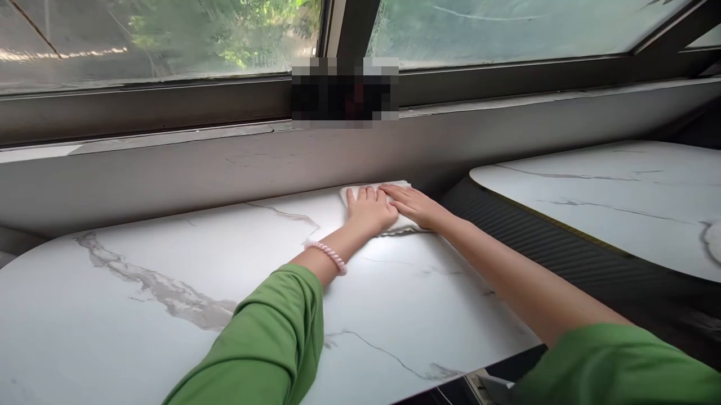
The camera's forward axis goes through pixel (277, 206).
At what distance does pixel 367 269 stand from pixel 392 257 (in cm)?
5.2

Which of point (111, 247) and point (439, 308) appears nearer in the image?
point (439, 308)

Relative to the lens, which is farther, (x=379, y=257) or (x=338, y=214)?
(x=338, y=214)

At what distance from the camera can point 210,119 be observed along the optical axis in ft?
1.171

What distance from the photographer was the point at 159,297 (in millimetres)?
263

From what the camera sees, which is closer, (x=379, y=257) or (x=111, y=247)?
(x=379, y=257)

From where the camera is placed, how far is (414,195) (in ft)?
1.194

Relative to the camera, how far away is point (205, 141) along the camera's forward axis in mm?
287

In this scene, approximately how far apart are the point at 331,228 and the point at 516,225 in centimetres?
45.3

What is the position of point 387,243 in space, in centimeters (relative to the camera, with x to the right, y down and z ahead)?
(19.3, 8.6, 31.7)

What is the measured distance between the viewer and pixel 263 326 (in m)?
0.151

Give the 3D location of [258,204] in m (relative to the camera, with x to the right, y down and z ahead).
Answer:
(-0.045, -0.007, 0.422)

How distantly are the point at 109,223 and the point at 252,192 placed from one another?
312 millimetres

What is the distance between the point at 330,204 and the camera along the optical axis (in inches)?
15.98

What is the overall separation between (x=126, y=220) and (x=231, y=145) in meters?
0.306

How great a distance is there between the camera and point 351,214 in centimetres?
34.1

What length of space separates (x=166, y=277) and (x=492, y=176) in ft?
2.599

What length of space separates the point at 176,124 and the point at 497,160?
0.785 meters

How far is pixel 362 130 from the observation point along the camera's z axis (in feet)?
1.106

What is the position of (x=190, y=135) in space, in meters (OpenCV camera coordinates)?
(-0.146, -0.158, 0.299)

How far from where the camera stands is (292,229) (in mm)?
350
